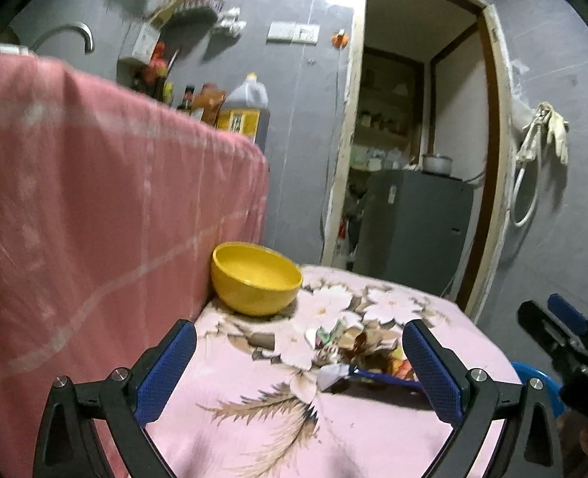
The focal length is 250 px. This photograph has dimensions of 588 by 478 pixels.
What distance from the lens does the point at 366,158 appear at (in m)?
1.981

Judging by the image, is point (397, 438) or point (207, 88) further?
point (207, 88)

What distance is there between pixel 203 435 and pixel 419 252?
1240mm

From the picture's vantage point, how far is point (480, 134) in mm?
1023

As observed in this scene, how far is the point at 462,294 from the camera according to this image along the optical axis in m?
0.911

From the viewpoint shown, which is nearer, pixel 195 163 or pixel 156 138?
pixel 156 138

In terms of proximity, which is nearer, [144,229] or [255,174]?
[144,229]

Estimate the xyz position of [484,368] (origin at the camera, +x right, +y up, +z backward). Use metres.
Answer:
(0.253, -0.167, -0.217)

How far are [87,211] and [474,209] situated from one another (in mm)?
1495

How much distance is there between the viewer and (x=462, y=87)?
1.144 metres

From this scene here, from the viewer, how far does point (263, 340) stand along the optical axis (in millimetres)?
269

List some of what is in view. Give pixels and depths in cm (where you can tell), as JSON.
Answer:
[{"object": "pink-draped counter", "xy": [95, 206], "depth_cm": 10.3}, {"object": "grey wall", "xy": [568, 222]}, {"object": "yellow bowl", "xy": [255, 278]}]

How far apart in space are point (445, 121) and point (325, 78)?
1.323 meters

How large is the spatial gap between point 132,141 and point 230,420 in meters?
0.219

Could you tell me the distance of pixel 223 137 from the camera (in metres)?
0.293

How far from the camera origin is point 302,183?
747 millimetres

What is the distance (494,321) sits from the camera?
77.7cm

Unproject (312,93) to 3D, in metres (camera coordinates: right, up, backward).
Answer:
(0.056, 0.463, -0.682)
